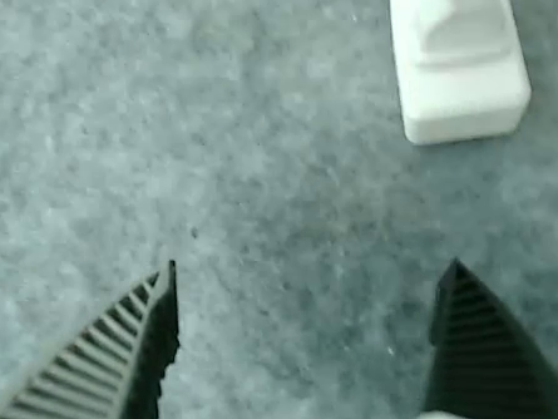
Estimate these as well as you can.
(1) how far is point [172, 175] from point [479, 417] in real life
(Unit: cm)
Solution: 12.7 centimeters
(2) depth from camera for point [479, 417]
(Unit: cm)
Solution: 8.4 centimeters
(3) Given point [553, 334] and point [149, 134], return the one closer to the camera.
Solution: Point [553, 334]
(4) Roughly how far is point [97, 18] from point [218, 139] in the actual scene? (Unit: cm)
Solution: 7.8 centimeters
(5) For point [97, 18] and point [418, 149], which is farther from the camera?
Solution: Point [97, 18]
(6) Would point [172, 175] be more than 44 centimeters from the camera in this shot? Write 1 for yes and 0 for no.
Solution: 0
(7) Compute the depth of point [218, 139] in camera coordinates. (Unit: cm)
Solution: 18.5 centimeters
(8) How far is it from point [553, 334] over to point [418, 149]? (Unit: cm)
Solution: 5.8 centimeters
